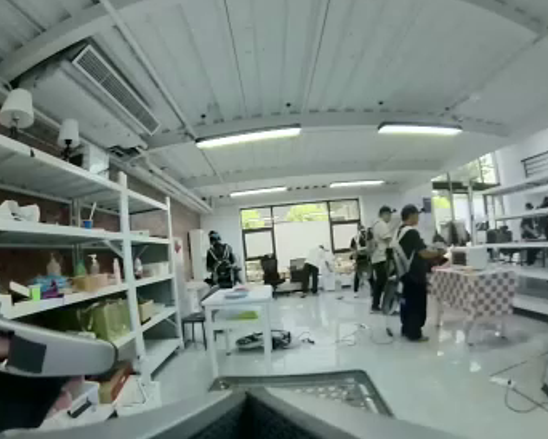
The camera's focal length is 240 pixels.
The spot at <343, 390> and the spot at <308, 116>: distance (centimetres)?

309.9 centimetres.

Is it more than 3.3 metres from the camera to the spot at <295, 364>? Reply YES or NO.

NO.

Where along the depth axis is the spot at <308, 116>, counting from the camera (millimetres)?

3126 millimetres.

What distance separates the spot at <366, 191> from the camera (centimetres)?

591.8 centimetres.

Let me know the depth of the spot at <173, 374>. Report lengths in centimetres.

202.1 centimetres.

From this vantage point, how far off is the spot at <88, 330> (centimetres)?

133.0 centimetres.

